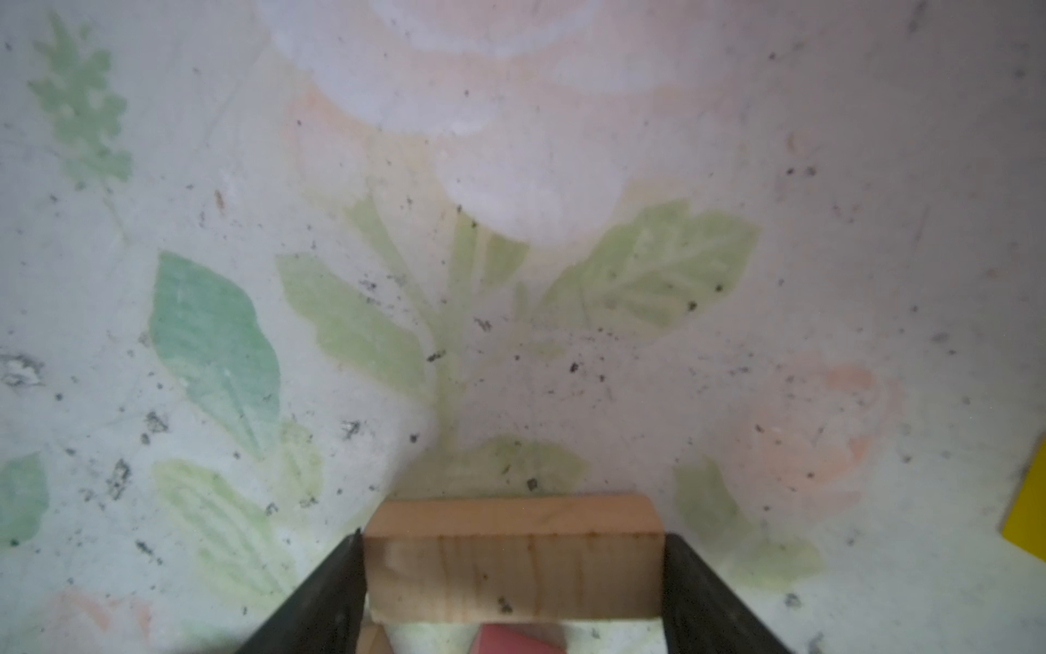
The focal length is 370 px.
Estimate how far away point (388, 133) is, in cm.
8.7
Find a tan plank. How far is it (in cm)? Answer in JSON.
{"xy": [549, 559], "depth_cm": 8.8}
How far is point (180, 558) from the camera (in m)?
0.110
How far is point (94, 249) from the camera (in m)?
0.094
